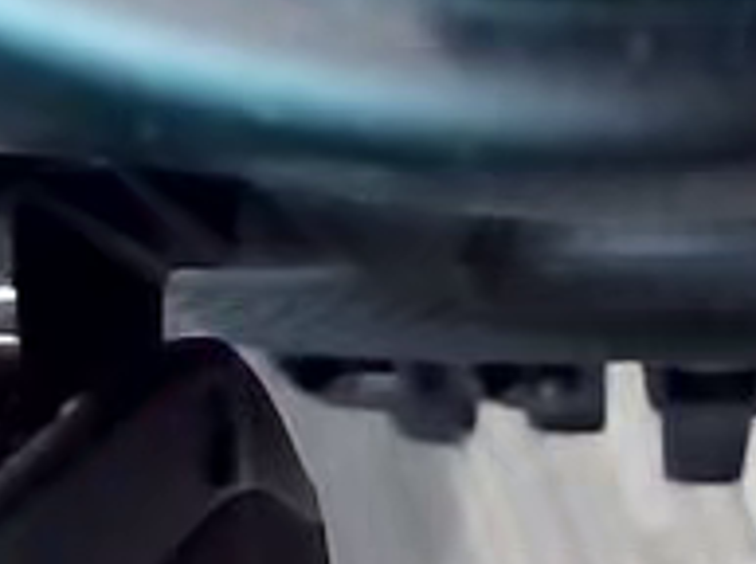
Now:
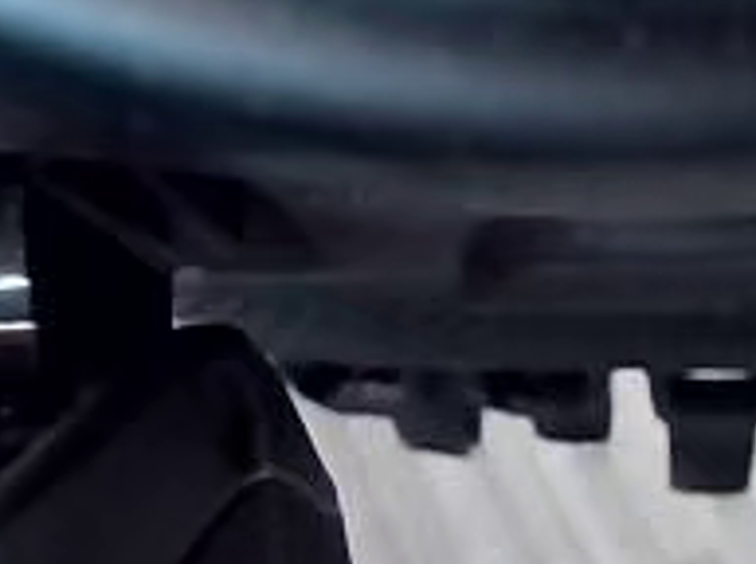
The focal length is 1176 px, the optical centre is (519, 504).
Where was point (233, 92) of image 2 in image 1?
on the gripper
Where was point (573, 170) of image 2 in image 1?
on the gripper
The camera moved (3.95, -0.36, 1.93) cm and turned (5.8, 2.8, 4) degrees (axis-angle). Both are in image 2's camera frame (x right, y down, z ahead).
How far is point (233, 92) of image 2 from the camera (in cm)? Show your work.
Same point in image 1: it moves with the camera, so can't triangulate
Depth ≈ 5.8 cm
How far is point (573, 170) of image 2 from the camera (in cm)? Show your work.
Same point in image 1: it moves with the camera, so can't triangulate
Depth ≈ 6.2 cm
